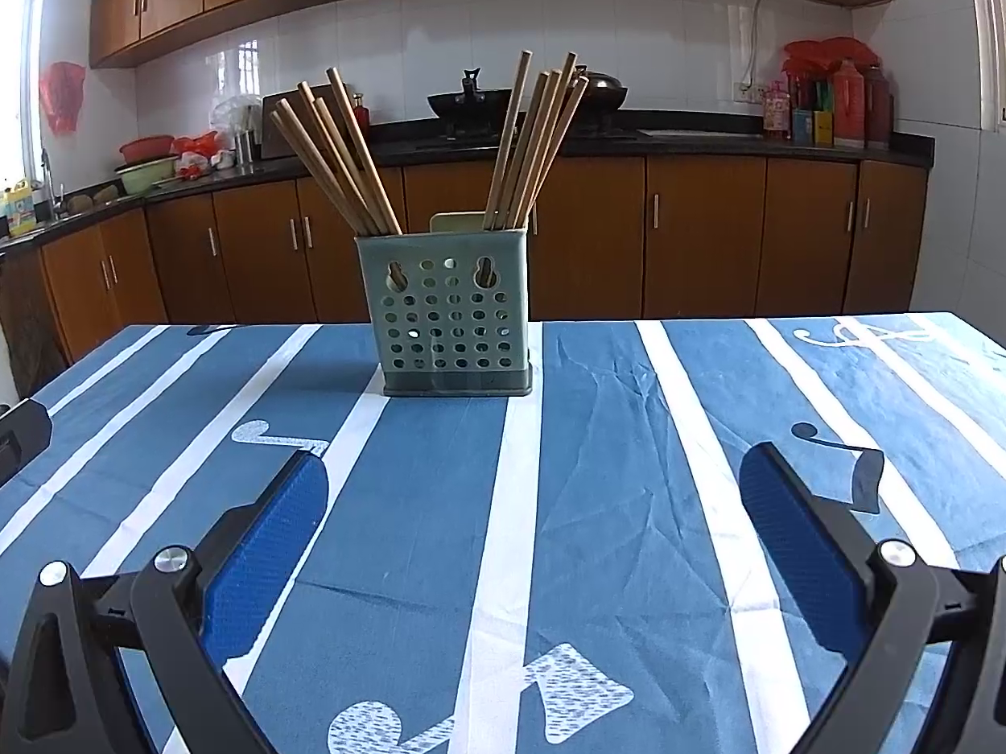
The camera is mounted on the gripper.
Question: Can the hand, opened 9 centimetres, get around the green utensil holder?
Answer: no

Question: Checking: how far is the wooden chopstick at x=381, y=205 from the green utensil holder at x=448, y=289? Tell me briefly.
Answer: Close to 8.2 centimetres.

Question: Is the blue striped cloth or the wooden chopstick at x=381, y=205 the nearer one? Tell me briefly.
Answer: The blue striped cloth, it seems.

